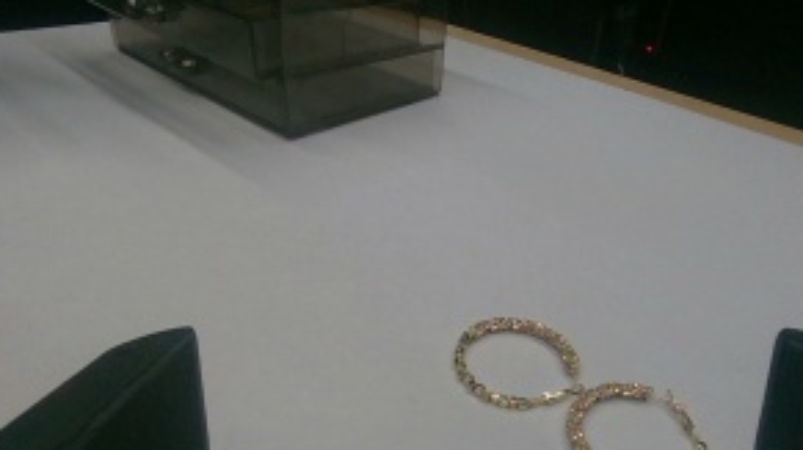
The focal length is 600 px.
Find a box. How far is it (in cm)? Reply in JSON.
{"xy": [285, 42], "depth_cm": 32.6}
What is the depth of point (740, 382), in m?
0.210
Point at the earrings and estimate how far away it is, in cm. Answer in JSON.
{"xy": [580, 401], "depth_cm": 19.7}
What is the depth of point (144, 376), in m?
0.073
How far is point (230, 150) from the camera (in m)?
0.341
